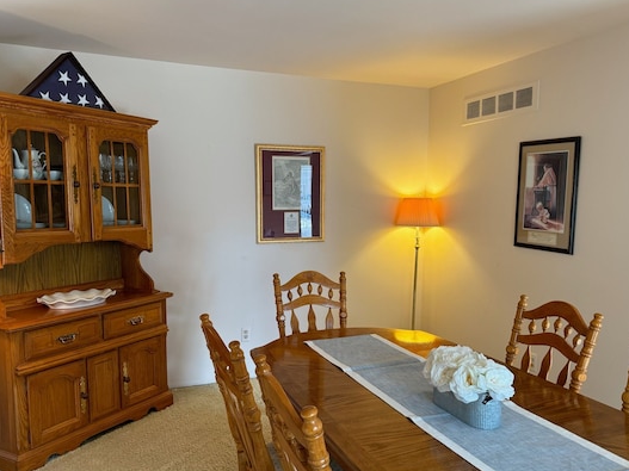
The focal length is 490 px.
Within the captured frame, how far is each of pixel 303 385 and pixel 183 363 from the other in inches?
84.6

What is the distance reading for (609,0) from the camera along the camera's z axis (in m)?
2.36

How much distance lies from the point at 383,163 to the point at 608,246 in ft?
6.28

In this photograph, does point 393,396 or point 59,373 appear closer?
point 393,396

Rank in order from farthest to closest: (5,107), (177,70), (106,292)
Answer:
1. (177,70)
2. (106,292)
3. (5,107)

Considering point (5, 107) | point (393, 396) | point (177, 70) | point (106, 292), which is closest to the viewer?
point (393, 396)

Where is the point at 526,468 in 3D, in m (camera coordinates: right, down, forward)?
(0.54, 0.59, 1.20)

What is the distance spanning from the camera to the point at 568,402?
162 centimetres

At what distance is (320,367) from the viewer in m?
1.96

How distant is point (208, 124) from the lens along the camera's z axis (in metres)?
3.61

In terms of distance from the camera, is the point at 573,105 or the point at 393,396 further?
the point at 573,105

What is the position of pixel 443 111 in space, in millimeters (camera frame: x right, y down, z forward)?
(1098, -1055, 4161)

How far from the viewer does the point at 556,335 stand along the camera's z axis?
1.98 metres

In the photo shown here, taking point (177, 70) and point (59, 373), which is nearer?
point (59, 373)

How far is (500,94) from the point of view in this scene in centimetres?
351

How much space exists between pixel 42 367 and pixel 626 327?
314 cm

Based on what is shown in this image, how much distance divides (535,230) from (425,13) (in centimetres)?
160

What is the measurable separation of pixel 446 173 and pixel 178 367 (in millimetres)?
2672

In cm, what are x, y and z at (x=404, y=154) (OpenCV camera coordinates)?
(78, -71, 427)

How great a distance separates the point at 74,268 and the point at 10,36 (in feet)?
4.66

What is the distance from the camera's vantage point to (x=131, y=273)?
3295 millimetres

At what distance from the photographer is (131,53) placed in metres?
3.26

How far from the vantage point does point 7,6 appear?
8.14 ft
